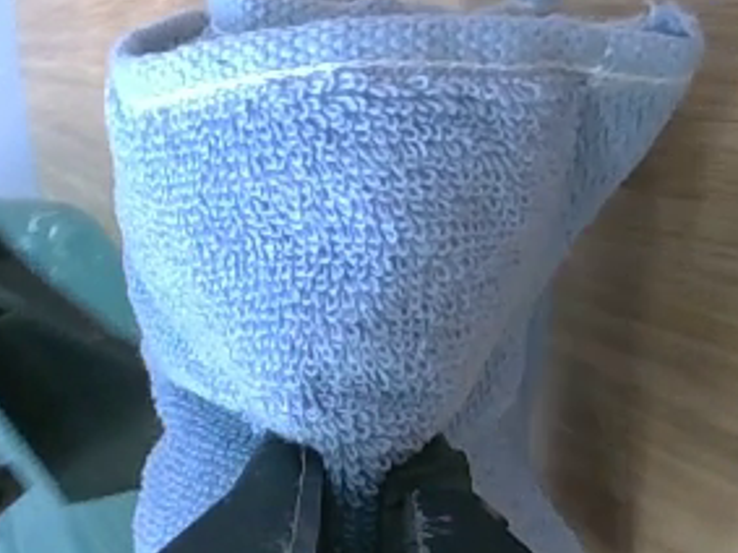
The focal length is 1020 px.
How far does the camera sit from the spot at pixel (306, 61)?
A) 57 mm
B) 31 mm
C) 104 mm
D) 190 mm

C

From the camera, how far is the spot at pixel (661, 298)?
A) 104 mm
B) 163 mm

B

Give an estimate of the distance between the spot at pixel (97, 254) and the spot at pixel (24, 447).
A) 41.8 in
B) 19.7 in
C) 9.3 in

C

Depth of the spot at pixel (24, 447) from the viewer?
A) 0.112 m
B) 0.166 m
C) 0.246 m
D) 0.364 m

C

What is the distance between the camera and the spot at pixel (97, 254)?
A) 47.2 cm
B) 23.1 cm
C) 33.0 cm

A

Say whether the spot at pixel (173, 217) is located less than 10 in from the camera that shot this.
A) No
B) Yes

B

